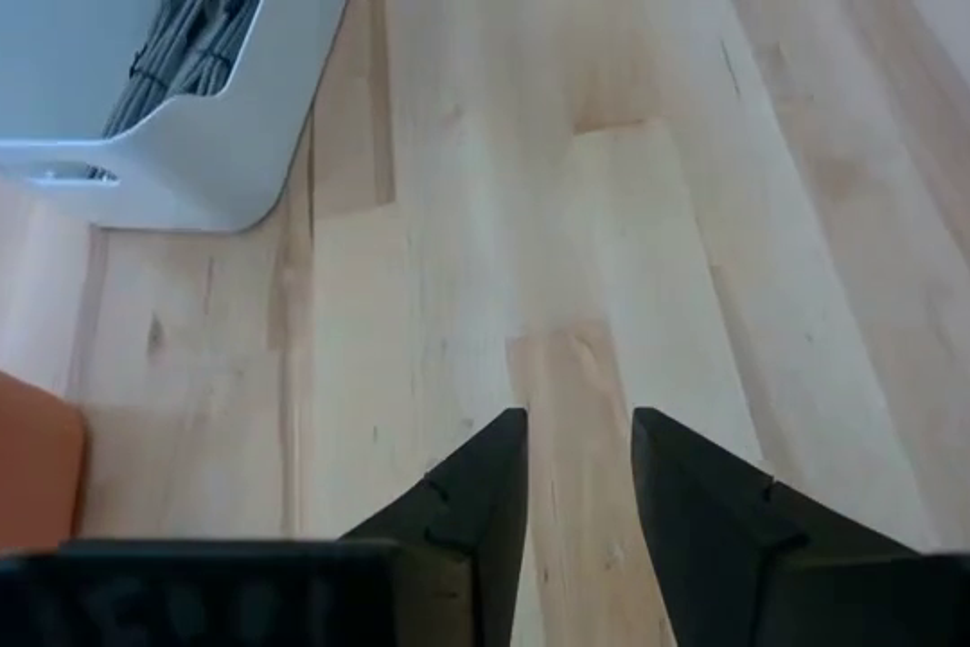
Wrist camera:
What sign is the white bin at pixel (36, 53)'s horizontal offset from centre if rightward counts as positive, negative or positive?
Negative

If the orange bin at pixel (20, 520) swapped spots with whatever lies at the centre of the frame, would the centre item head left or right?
Left

